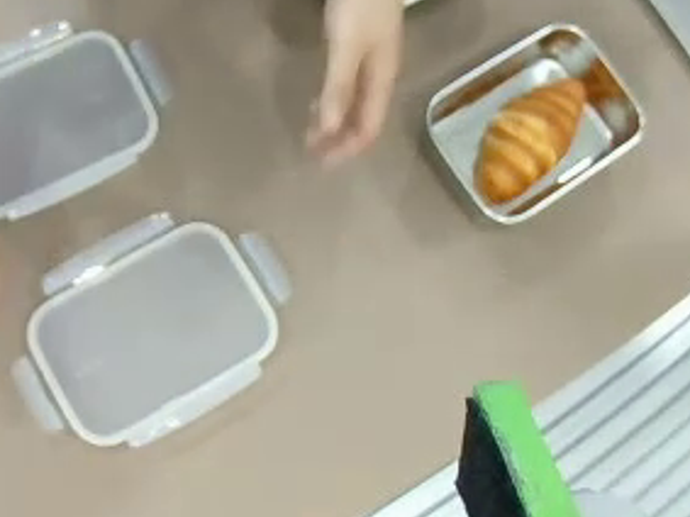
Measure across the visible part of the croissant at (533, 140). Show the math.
Actual size ≈ 6.6 cm
Opposite edges: (502, 109), (555, 163)
Apparent size = √((555 - 502)² + (163 - 109)²) = 76 px
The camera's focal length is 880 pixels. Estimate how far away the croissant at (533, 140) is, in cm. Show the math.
Depth = focal length · actual size / apparent size = 880 · 6.6 / 76 = 76.4 cm
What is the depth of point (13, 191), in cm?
74.6
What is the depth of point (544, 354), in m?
0.708
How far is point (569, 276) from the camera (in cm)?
73.0
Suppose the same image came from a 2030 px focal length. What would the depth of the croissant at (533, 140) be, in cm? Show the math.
Depth = focal length · actual size / apparent size = 2030 · 6.6 / 76 = 176.3 cm
